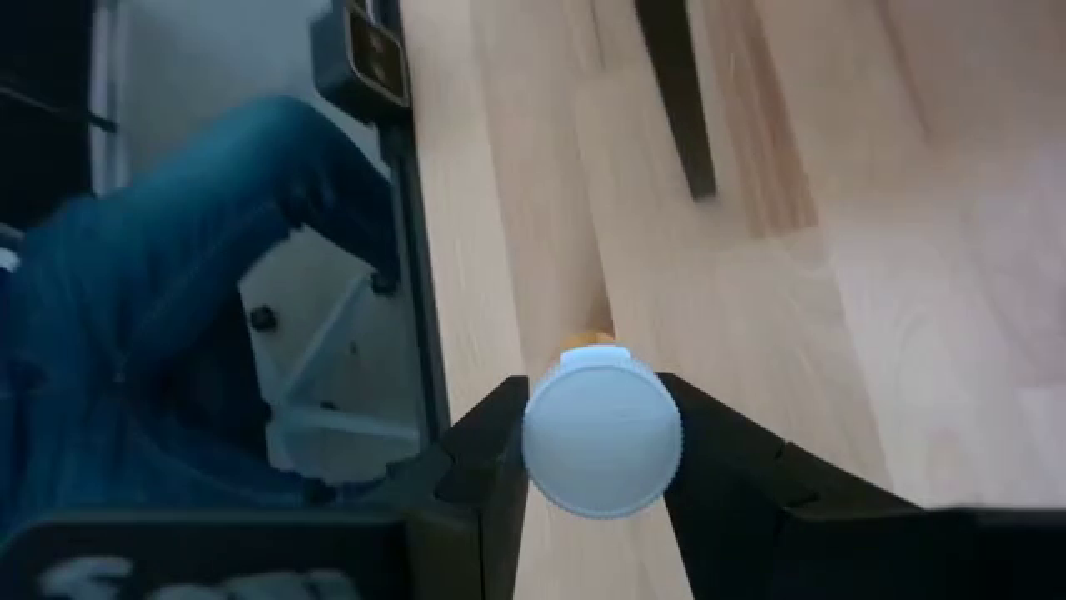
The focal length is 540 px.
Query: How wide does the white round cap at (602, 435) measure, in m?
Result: roughly 0.025 m
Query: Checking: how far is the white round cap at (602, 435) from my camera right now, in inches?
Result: roughly 3.2 in
